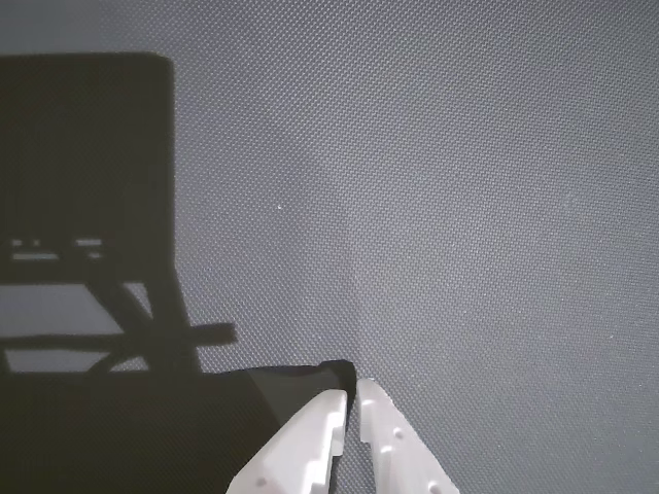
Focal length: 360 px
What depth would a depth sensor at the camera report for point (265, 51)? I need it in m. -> Roughly 0.101 m.
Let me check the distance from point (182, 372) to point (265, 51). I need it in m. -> ~0.096 m
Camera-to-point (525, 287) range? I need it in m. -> 0.113 m from the camera.
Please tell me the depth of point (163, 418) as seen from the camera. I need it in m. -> 0.107 m.
